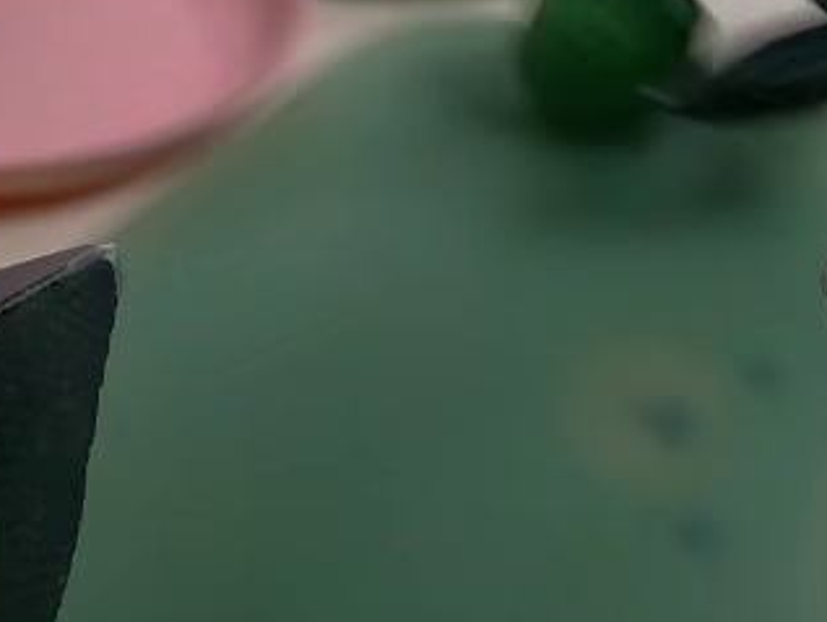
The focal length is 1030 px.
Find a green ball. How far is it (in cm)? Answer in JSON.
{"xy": [615, 29], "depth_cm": 29.9}
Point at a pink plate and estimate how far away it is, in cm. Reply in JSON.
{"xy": [115, 16], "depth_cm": 37.8}
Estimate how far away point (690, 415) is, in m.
0.25
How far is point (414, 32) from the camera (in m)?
0.38
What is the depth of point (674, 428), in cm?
24.4
